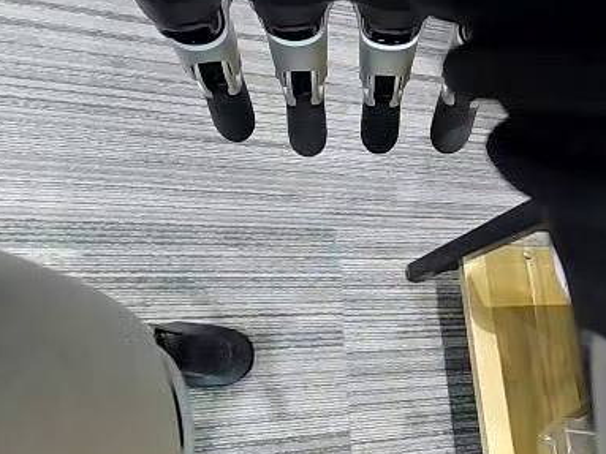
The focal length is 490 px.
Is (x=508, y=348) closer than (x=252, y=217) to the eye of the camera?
Yes

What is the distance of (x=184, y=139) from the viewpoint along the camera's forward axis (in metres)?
0.659

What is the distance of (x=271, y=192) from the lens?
666mm

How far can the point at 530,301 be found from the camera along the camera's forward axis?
60.2 cm

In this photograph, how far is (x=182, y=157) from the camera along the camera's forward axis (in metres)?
0.651

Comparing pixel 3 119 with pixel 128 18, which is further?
pixel 128 18

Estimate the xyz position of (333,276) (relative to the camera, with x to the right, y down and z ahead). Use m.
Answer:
(0.040, 0.066, 0.651)

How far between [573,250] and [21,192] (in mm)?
638

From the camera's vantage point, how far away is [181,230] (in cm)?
62.0

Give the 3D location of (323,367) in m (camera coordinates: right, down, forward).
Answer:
(0.026, 0.177, 0.613)

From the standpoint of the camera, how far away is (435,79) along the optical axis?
0.794 metres

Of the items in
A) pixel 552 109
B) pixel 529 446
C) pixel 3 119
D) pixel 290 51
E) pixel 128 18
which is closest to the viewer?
pixel 552 109

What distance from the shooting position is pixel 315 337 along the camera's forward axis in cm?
62.2

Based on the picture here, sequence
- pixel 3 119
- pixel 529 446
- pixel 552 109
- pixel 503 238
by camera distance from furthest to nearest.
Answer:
pixel 3 119, pixel 529 446, pixel 503 238, pixel 552 109

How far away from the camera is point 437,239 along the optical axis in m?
0.710

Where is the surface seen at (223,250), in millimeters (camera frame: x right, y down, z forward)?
(-98, 30, 624)

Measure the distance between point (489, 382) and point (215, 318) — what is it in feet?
1.087

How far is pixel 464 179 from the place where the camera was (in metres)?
0.755

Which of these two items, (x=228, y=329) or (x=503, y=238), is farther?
(x=228, y=329)

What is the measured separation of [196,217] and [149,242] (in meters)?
0.064

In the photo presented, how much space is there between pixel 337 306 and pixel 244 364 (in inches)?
5.71

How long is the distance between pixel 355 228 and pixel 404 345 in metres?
0.172
